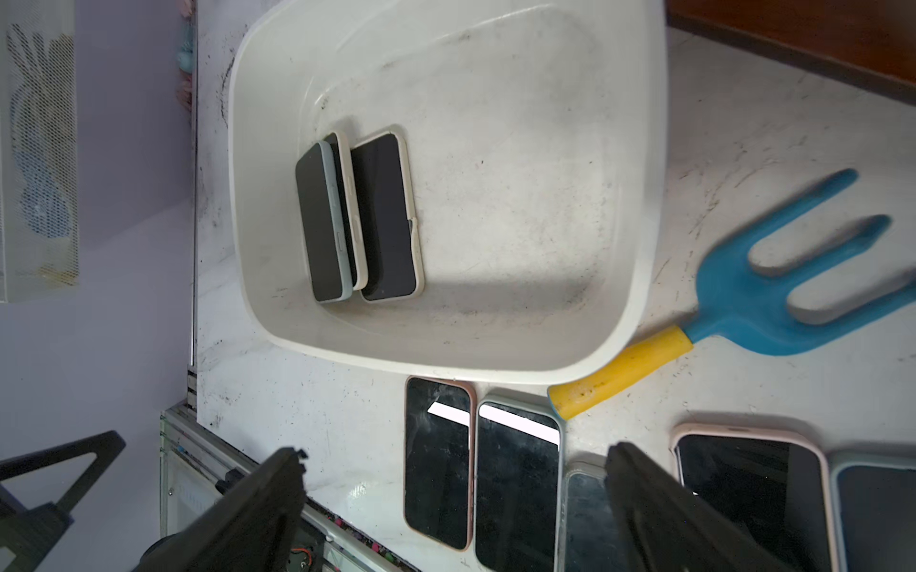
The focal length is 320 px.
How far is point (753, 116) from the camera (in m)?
0.196
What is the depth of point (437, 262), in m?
0.304
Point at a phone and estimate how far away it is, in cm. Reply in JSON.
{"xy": [319, 223], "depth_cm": 33.4}
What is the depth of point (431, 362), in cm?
22.7
